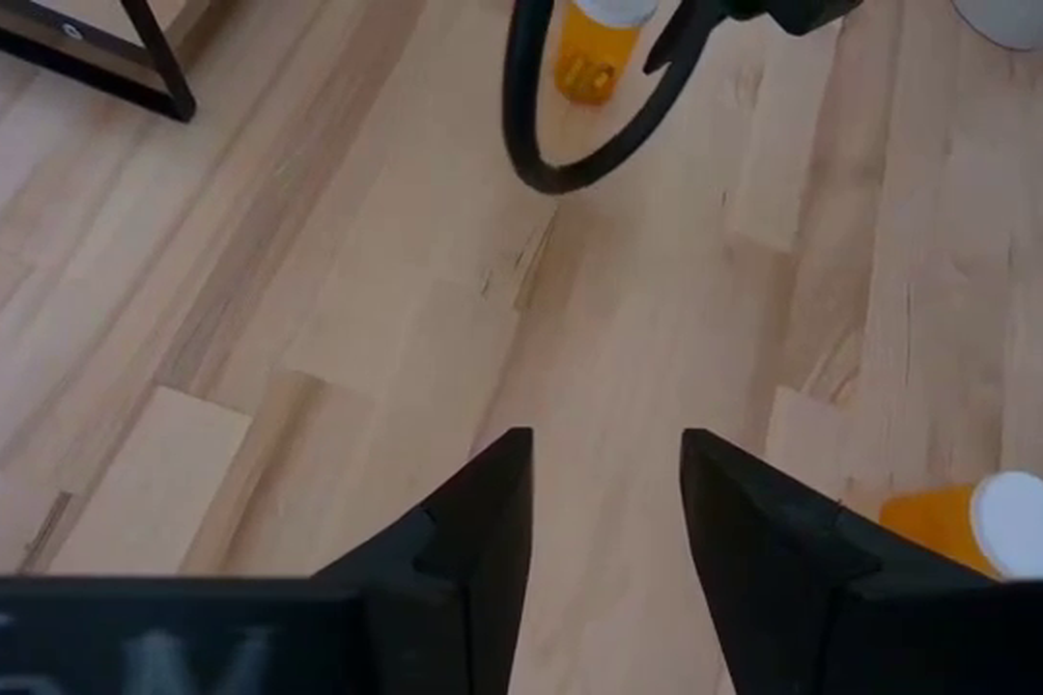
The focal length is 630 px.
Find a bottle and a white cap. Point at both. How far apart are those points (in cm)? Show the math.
Bottle: at (595, 60), depth ≈ 32.8 cm
White cap: at (1020, 514), depth ≈ 26.2 cm
Gap in the image plane ≈ 28.4 cm
Depth gap = 32.8 - 26.2 = 6.6 cm
Total distance = √(gap in the image plane² + depth gap²) = √(28.4² + 6.6²) = 29.2 cm
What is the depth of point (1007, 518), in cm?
26.1
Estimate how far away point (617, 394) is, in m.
0.309
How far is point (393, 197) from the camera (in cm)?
31.5
